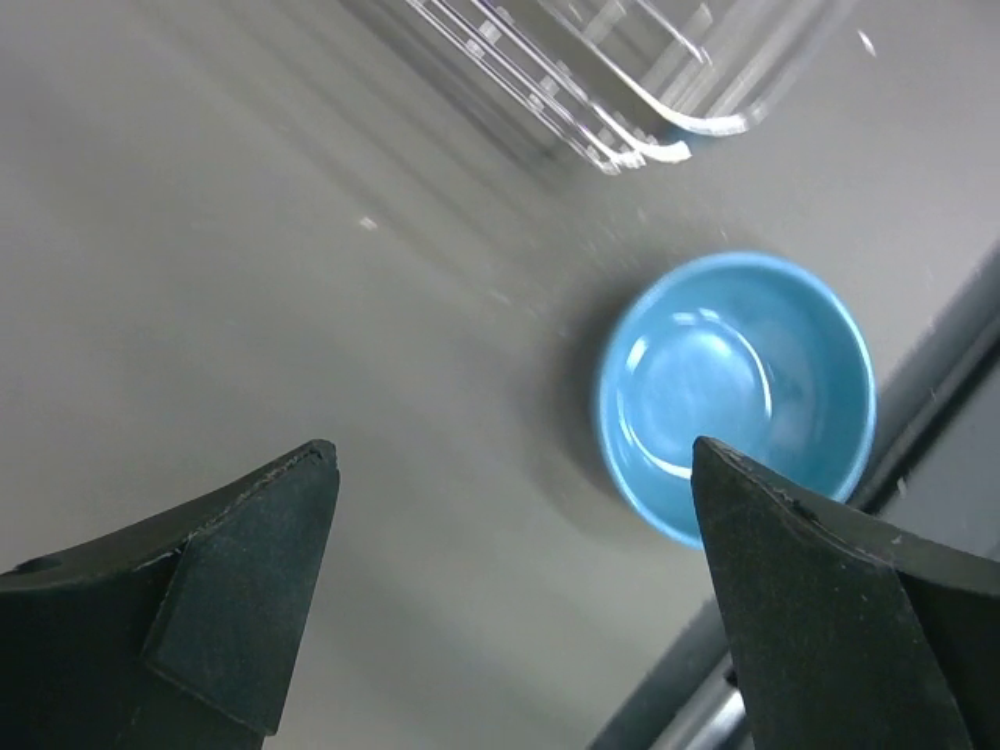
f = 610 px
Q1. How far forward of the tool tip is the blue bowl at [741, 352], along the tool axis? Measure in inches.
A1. Around 4 in forward.

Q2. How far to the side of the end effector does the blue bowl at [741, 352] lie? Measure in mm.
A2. Probably 103 mm to the right.

